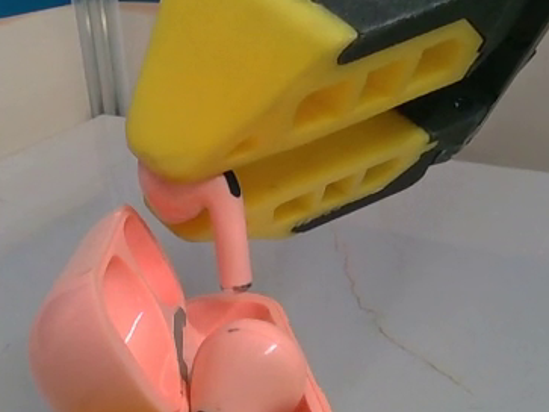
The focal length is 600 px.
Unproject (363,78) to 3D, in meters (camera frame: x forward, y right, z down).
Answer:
(0.100, 0.015, -0.021)

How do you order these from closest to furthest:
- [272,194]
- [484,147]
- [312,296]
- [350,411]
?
[272,194], [350,411], [312,296], [484,147]

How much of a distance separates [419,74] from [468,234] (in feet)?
1.162

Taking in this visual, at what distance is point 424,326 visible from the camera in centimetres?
34.4

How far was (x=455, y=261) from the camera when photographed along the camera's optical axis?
16.13 inches

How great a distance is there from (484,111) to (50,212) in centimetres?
42.0

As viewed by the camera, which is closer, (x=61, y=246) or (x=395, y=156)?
(x=395, y=156)

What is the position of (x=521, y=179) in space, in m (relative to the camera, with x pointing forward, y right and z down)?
(0.537, 0.218, -0.023)

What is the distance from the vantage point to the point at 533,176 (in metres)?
0.540

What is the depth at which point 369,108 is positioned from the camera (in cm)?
11.1

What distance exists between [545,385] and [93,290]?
0.957 ft

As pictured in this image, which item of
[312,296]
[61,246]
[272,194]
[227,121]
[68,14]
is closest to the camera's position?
[227,121]

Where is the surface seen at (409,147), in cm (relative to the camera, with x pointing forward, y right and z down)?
(13.7, 3.0, -1.3)

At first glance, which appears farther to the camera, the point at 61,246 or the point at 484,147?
the point at 484,147

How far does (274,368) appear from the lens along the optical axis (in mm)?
72

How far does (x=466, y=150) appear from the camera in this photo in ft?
2.058

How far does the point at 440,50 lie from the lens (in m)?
0.108

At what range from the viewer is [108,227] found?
0.290 feet

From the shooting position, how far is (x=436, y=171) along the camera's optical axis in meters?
0.553

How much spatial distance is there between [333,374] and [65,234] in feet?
0.819

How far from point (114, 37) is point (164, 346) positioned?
2.379ft

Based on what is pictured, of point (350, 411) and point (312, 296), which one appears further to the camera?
point (312, 296)

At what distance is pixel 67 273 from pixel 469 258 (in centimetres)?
37.9
